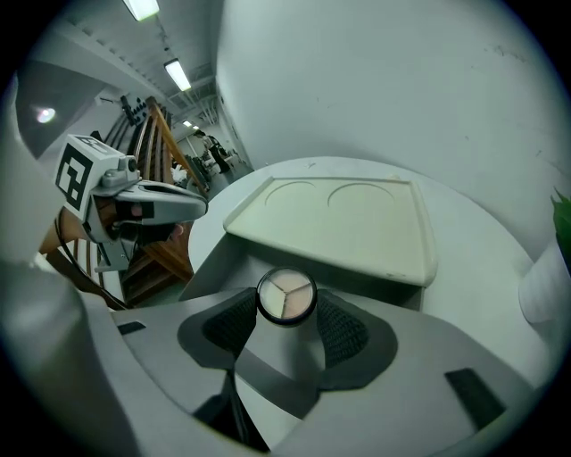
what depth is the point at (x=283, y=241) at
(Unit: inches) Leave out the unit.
5.5
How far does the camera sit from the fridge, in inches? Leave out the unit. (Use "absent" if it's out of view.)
absent
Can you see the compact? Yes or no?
yes
